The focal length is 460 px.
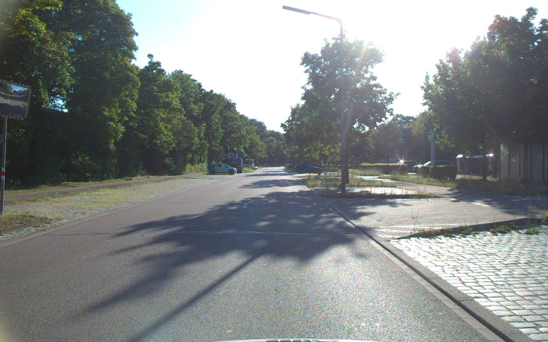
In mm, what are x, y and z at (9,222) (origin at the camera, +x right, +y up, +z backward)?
(-6268, -1214, -10753)

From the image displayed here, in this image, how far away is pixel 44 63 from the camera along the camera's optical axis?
801 inches

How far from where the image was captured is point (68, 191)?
24645mm

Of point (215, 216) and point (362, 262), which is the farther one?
point (215, 216)

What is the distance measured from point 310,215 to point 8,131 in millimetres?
23774

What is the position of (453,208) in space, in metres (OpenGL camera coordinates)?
(5.46, -1.19, -14.39)

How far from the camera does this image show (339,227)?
11.1m

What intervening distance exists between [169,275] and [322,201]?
12.9 metres

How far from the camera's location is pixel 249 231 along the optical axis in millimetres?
10525

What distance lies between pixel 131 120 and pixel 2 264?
118 feet

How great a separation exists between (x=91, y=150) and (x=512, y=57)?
3071 centimetres

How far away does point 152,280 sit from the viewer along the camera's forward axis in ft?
19.7

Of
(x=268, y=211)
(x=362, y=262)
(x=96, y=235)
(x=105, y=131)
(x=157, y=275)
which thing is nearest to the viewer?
(x=157, y=275)

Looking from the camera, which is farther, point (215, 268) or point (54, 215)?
point (54, 215)

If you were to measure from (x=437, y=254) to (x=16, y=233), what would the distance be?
908 centimetres

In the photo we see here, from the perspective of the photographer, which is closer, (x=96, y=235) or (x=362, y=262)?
(x=362, y=262)

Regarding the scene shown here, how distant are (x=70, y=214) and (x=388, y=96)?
23047 millimetres

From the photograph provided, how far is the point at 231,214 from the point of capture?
44.7ft

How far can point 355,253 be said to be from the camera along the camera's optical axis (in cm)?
800

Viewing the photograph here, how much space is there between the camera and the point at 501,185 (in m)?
20.3

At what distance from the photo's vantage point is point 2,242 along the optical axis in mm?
9418

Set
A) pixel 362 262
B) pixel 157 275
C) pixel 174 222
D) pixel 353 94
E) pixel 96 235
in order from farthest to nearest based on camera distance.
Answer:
pixel 353 94
pixel 174 222
pixel 96 235
pixel 362 262
pixel 157 275

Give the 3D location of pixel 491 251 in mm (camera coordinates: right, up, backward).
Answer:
(3623, -1347, -7839)
